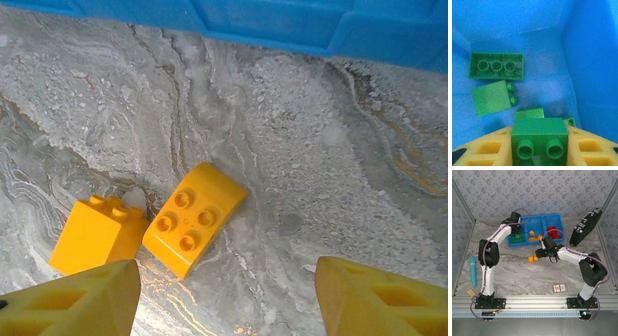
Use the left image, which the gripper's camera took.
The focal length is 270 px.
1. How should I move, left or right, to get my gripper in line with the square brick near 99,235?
Confirmed: left.
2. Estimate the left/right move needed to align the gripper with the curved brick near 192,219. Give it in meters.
Around 0.018m left.
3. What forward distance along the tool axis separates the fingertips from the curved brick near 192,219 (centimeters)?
5.1cm more.
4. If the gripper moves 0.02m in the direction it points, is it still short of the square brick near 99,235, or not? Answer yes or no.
yes
